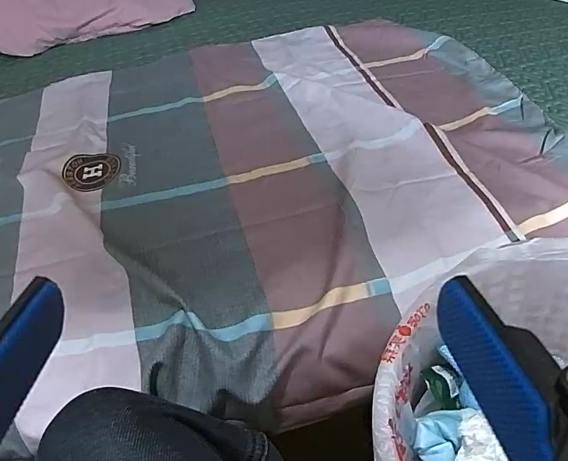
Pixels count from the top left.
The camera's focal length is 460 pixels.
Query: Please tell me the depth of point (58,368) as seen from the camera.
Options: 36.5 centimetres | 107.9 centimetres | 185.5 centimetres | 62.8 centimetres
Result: 36.5 centimetres
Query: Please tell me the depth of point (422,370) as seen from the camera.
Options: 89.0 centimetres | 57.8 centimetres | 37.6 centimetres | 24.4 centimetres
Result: 37.6 centimetres
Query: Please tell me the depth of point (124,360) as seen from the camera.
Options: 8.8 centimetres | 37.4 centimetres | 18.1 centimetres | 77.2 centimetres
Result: 37.4 centimetres
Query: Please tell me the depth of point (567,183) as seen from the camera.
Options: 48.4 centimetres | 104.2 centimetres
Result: 48.4 centimetres
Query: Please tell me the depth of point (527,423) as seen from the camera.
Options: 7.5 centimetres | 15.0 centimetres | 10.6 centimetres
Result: 7.5 centimetres
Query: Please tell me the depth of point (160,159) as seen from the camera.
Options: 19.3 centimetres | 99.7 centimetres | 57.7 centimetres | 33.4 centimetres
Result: 57.7 centimetres
